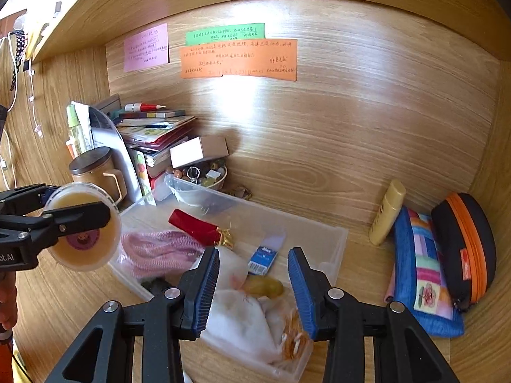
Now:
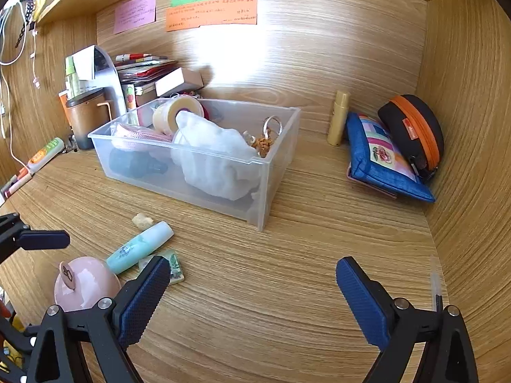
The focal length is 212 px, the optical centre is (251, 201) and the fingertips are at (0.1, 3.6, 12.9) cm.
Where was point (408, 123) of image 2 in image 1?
[465, 256]
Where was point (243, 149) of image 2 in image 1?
[271, 354]
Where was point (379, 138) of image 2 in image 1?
[429, 267]
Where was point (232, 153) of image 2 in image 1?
[257, 357]
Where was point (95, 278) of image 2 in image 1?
out of view
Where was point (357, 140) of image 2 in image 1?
[405, 270]
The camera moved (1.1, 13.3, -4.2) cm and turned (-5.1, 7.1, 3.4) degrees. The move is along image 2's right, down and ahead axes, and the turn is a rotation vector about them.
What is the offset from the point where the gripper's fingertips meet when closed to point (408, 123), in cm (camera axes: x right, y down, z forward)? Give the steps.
Same point in image 1: (465, 256)
Lens distortion: too large to triangulate
Estimated depth ≈ 20.3 cm
Right of the camera ≈ 20.1 cm
Down from the camera ≈ -10.1 cm
Offset = (right, down, depth) - fingertips = (20.1, -10.1, 20.3) - (0.1, 3.6, 12.9) = (20.0, -13.7, 7.4) cm
Between the fingers? no
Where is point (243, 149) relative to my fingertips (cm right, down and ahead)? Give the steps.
Same point in image 1: (271, 354)
Lens distortion: too large to triangulate
Estimated depth ≈ 16.9 cm
Right of the camera ≈ -0.6 cm
Down from the camera ≈ -4.3 cm
Offset = (right, down, depth) - fingertips = (-0.6, -4.3, 16.9) - (0.1, 3.6, 12.9) = (-0.7, -7.9, 4.0) cm
Between the fingers? no
